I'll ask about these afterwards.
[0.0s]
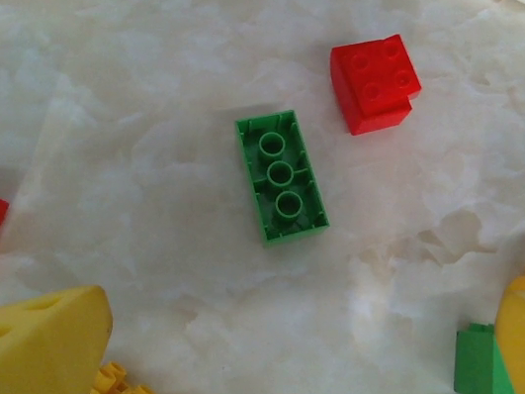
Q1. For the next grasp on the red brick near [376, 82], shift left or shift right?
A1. Right

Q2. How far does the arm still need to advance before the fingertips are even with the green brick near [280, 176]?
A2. Approximately 0.108 m

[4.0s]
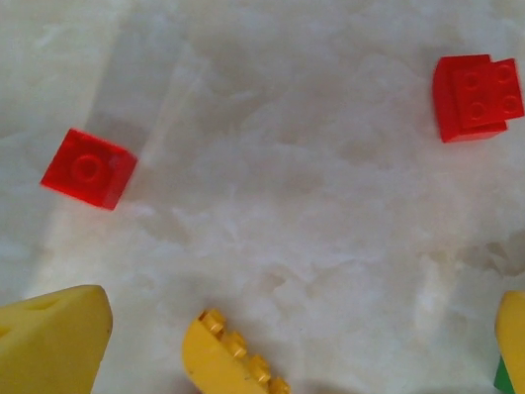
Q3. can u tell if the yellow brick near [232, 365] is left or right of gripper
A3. Left

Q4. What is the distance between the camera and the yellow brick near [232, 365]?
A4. Approximately 0.172 m

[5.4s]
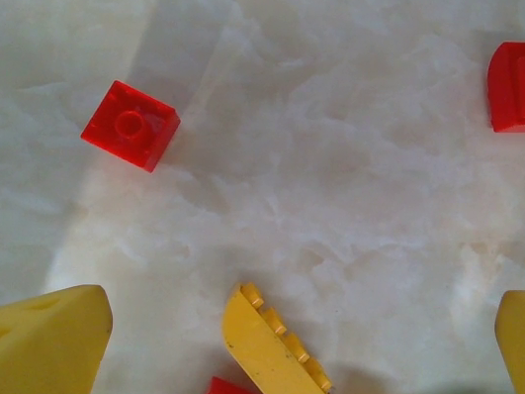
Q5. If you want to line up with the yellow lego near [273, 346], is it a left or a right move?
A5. Left

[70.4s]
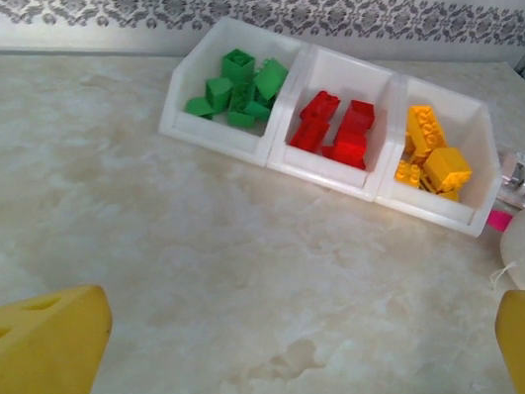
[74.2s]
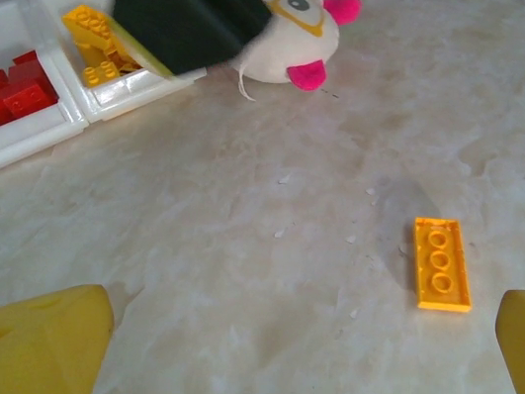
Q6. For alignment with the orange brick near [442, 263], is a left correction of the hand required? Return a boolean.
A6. False

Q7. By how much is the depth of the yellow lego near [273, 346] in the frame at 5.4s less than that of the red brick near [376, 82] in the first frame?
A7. 0.031 m

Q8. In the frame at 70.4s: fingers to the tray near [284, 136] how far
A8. Approximately 0.321 m

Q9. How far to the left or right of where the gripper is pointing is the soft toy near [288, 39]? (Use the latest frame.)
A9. 0.014 m to the left

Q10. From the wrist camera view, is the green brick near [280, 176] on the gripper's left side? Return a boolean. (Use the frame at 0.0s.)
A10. True

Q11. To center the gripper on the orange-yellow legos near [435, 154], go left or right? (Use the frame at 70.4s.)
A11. Right

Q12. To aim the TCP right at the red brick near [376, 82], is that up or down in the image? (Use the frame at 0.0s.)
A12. Up

